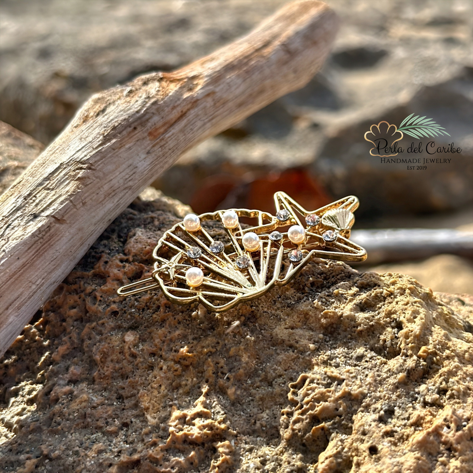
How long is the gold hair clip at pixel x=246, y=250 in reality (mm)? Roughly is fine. 60 mm
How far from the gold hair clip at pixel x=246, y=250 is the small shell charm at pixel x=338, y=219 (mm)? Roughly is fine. 26 mm
